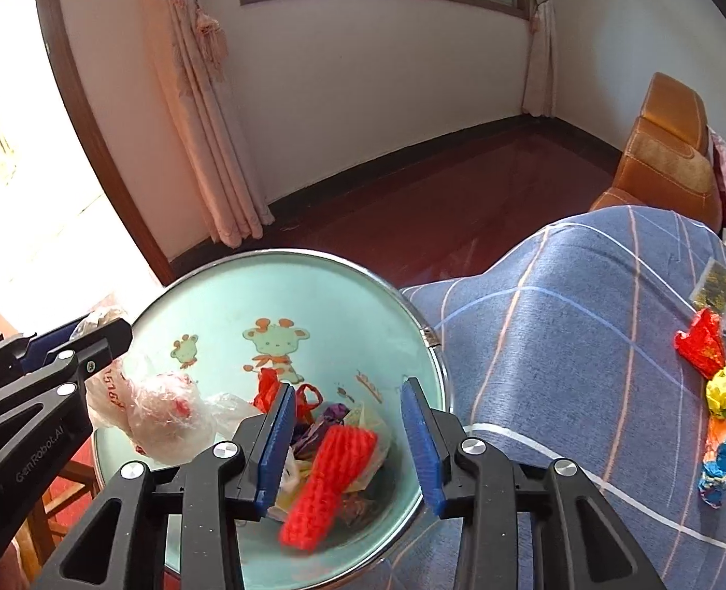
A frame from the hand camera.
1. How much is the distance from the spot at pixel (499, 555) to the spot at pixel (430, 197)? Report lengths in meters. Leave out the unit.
1.42
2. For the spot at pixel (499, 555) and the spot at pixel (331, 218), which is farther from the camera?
spot at pixel (331, 218)
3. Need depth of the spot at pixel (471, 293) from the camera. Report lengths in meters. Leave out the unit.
0.24
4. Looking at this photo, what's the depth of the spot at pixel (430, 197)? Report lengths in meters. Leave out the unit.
1.34
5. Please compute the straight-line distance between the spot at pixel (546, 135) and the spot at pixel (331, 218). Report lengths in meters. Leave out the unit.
1.90
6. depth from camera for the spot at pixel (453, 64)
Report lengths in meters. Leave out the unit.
1.23
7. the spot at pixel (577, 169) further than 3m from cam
No.
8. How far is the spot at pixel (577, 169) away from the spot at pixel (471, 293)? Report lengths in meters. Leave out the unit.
2.04
